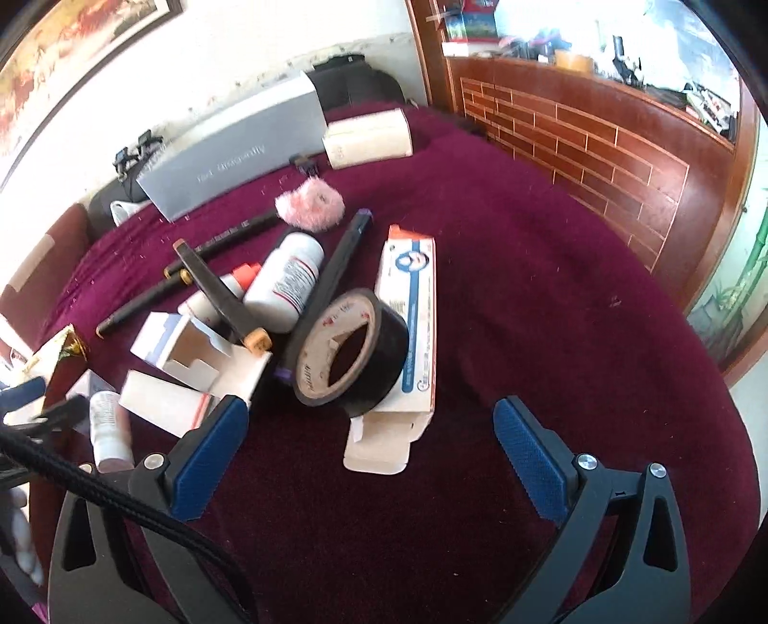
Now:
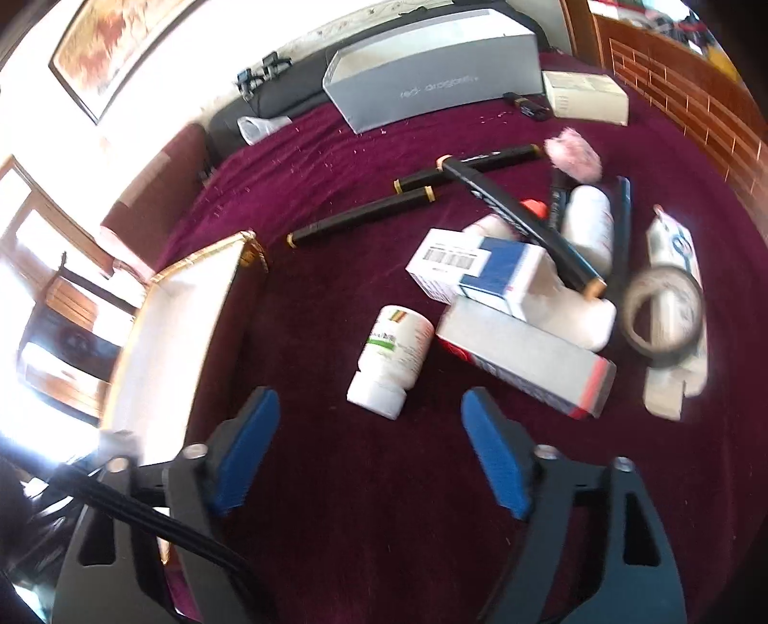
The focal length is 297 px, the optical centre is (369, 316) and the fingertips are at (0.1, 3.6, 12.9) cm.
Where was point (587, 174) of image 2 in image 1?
[317, 221]
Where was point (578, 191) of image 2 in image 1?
[282, 244]
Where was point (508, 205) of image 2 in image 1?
[201, 279]
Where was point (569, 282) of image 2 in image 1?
[239, 341]
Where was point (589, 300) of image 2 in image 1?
[258, 354]
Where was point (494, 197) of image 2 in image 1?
[195, 273]
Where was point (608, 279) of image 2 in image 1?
[294, 327]
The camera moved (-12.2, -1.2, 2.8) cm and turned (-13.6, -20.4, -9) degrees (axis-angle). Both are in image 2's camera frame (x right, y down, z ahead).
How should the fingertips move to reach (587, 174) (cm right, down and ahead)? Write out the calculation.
Same point in image 1: (317, 221)
Lens distortion: too large to triangulate
Estimated depth ≈ 16.4 cm
Right of the camera ≈ 17.0 cm
Down from the camera ≈ -11.0 cm
From the fingertips = (right, down, depth) - fingertips = (17.0, -11.0, 16.4) - (0.1, 3.6, 12.9) = (16.9, -14.6, 3.5) cm
Is that point where the fingertips would close? no
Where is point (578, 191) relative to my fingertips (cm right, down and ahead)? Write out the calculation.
Same point in image 1: (282, 244)
Lens distortion: too large to triangulate
Estimated depth ≈ 15.1 cm
Right of the camera ≈ 14.2 cm
Down from the camera ≈ -8.5 cm
From the fingertips = (right, down, depth) - fingertips = (14.2, -8.5, 15.1) - (0.1, 3.6, 12.9) = (14.1, -12.1, 2.2) cm
Is that point where the fingertips would close? no
